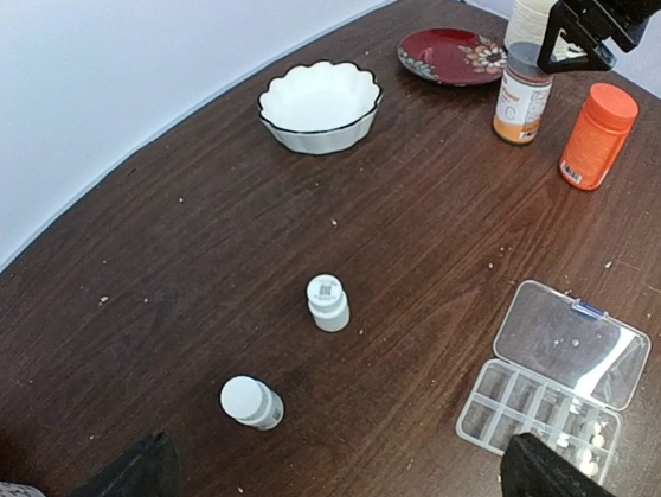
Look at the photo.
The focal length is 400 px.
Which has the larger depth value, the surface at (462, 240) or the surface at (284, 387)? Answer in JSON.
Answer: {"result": "surface at (462, 240)"}
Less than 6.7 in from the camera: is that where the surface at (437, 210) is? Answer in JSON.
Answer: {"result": false}
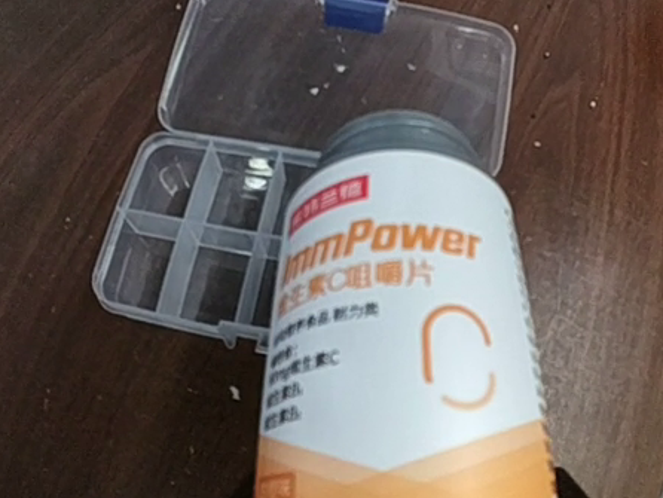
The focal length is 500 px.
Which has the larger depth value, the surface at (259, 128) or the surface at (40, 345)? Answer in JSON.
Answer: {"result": "surface at (259, 128)"}
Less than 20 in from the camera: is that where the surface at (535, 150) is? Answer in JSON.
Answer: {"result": true}
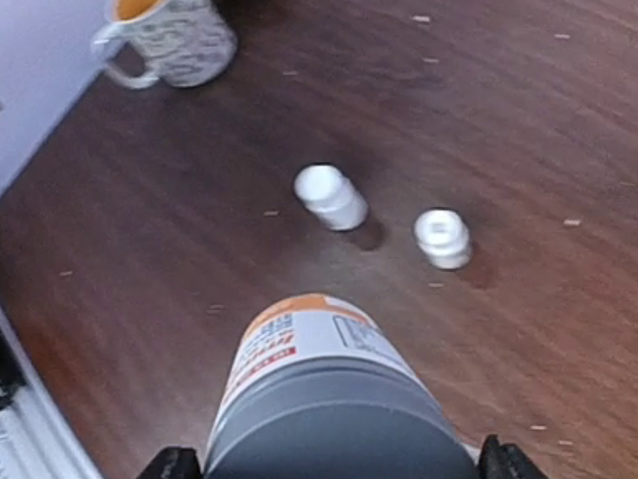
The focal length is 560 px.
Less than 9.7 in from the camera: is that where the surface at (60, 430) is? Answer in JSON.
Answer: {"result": false}
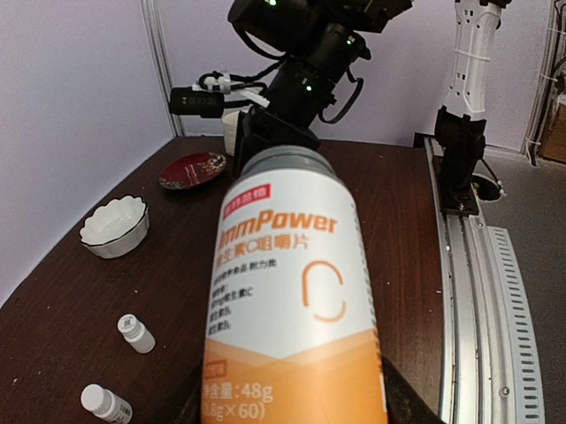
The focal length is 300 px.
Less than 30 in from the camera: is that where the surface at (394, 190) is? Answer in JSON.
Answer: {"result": true}
